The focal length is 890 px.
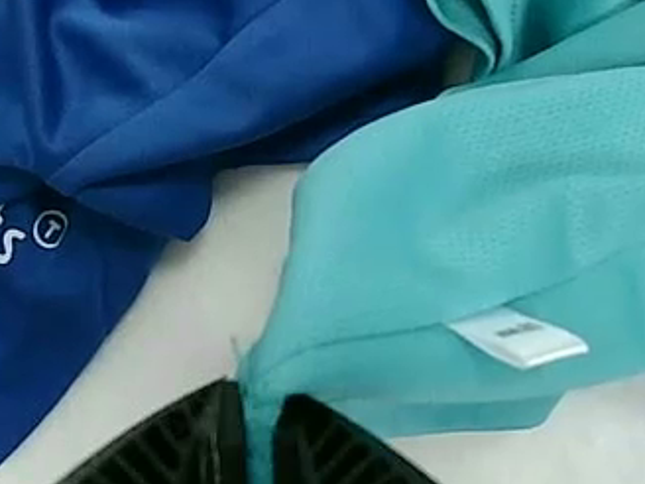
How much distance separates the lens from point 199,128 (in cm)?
23.9

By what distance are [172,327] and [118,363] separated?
0.024 meters

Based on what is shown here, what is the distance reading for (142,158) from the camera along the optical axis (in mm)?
240

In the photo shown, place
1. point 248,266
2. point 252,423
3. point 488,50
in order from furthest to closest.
point 248,266 → point 488,50 → point 252,423

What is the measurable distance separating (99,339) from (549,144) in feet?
0.585

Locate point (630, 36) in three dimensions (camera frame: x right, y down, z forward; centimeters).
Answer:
(7.0, -4.7, 20.8)

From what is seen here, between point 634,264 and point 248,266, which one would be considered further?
point 248,266

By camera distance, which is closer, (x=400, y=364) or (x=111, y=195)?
(x=400, y=364)

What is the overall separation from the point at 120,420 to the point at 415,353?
17.0 centimetres

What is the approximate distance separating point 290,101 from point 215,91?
0.81 inches

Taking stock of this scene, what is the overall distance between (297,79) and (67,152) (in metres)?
0.066

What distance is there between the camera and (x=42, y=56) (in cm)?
24.8

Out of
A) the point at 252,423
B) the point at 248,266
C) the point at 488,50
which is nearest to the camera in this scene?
the point at 252,423

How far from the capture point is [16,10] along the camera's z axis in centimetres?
25.0

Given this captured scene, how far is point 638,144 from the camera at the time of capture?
15.4 centimetres

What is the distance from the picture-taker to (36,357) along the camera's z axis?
0.944ft

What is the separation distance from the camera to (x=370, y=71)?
0.765ft

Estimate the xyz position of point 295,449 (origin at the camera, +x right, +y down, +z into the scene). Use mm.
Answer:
(-4, 29, 122)

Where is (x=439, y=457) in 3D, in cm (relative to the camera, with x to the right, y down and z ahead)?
(3.3, 6.1, 24.9)

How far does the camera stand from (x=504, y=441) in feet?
0.796

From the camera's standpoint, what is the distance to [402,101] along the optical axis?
247 millimetres

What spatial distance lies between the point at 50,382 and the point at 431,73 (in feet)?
0.524

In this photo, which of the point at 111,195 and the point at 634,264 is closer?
the point at 634,264
